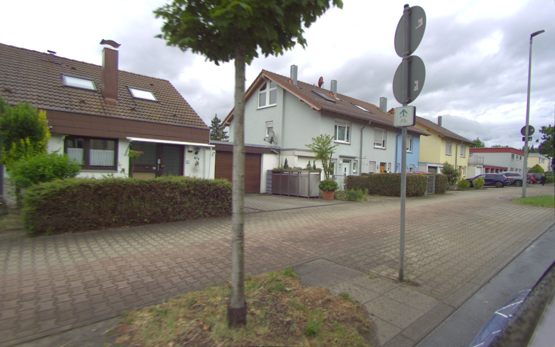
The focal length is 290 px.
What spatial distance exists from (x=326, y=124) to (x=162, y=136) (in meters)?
10.9

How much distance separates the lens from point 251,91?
252 cm

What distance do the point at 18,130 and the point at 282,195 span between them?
9958 millimetres

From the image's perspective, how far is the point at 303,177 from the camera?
13658mm

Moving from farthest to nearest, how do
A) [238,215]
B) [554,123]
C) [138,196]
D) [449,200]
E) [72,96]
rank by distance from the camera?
[554,123], [449,200], [72,96], [238,215], [138,196]

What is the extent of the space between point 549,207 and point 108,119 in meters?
17.8

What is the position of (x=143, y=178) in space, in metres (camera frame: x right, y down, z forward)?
(-5.46, 0.34, 12.00)

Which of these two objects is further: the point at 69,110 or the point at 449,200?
the point at 449,200

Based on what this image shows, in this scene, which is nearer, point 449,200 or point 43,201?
point 43,201

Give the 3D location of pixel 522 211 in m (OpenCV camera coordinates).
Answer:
(8.85, 1.43, 10.22)

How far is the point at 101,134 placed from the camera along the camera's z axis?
10616 mm

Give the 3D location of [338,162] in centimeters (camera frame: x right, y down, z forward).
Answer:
(455, -52, 2008)

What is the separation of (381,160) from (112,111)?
1974cm

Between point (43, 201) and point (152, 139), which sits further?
point (152, 139)

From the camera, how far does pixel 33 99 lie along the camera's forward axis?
9.79 metres

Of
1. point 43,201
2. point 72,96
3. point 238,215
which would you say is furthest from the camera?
point 72,96

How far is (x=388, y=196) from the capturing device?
1420 cm

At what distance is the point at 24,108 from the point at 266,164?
34.2 feet

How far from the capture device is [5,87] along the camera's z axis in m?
9.86

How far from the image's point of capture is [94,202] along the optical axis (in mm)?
5848

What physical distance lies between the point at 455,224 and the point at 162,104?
42.1 feet

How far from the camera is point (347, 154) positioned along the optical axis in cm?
2058

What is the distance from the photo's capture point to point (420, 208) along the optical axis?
10248mm
